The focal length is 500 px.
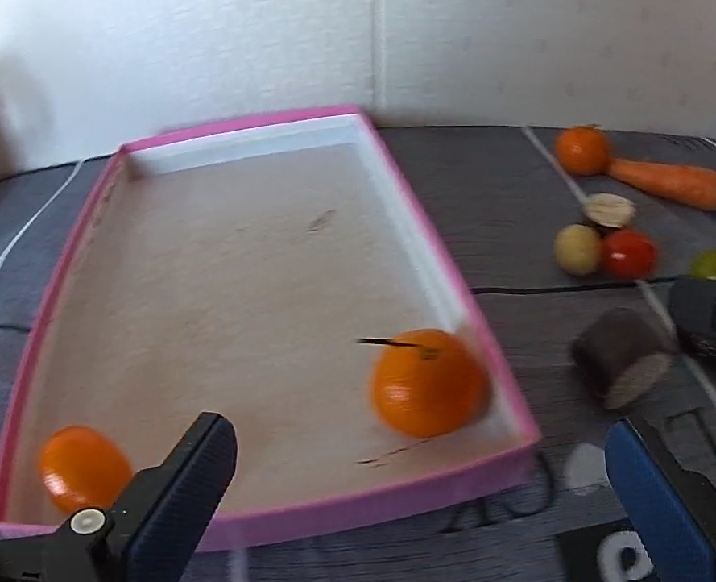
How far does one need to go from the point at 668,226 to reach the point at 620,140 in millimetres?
139

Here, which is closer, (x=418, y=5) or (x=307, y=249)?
(x=307, y=249)

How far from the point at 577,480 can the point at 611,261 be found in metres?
0.123

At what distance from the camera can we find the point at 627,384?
0.165 metres

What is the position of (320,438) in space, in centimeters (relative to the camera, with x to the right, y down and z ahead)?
(-1.5, 5.5, 17.9)

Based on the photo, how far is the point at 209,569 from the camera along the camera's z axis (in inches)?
5.55

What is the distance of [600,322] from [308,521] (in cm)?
12.8

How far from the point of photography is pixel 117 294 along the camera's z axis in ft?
0.815

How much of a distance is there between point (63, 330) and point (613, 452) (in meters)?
0.234

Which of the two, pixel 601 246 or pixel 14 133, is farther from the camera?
pixel 14 133

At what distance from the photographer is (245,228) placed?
289 mm

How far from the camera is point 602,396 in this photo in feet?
0.555

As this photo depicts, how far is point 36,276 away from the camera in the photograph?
0.269 meters

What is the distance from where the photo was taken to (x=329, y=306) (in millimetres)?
234

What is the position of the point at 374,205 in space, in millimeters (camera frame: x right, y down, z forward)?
(9, -52, 300)

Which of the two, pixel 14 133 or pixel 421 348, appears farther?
pixel 14 133

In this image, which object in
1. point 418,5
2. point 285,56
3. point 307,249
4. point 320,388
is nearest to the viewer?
point 320,388

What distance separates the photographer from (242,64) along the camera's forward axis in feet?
1.155

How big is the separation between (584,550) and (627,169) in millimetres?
271

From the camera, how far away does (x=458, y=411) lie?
0.162 m

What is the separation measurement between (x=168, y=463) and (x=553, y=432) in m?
0.141

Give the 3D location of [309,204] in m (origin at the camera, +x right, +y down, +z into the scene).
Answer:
(-0.031, -0.053, 0.304)

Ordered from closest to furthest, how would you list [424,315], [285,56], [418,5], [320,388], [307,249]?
[320,388] → [424,315] → [307,249] → [418,5] → [285,56]
